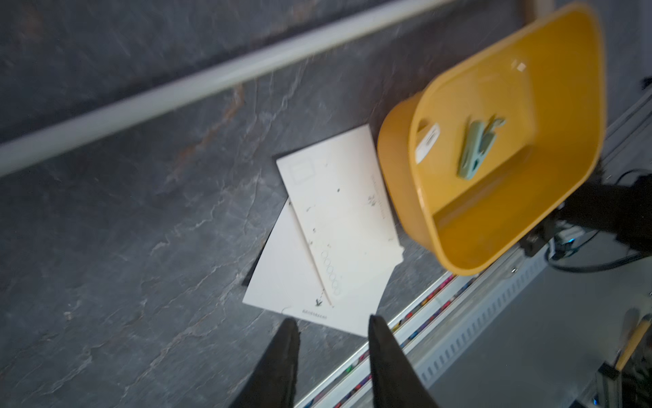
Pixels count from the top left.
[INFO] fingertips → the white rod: 18.6 cm
